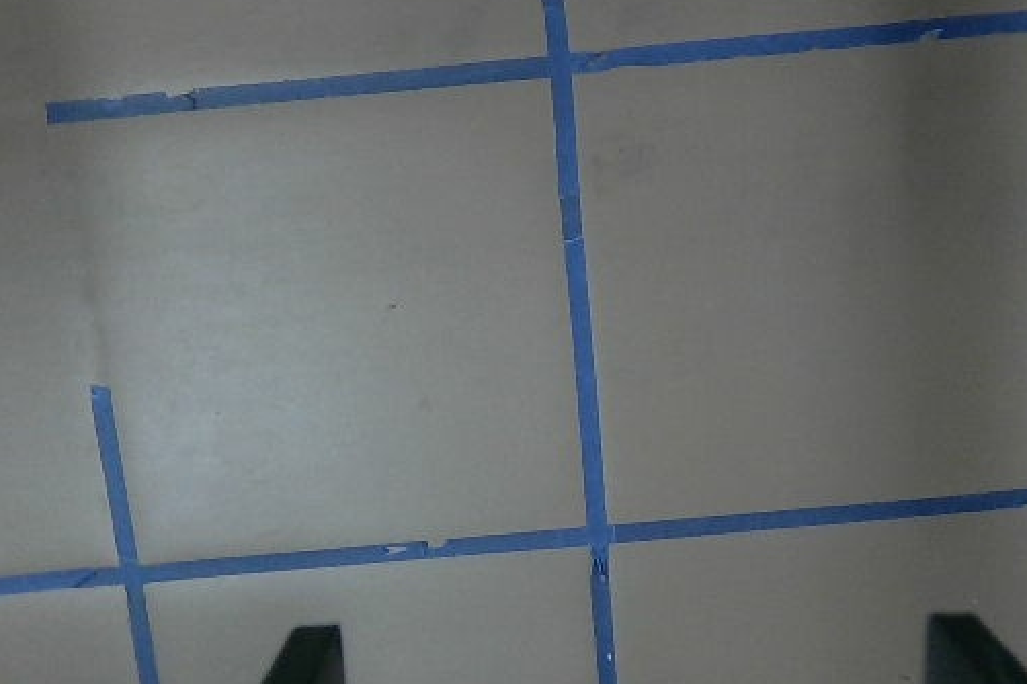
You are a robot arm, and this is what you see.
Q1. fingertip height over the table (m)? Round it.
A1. 0.32m

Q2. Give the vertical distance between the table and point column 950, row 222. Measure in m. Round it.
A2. 0.00m

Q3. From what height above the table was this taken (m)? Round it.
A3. 0.47m

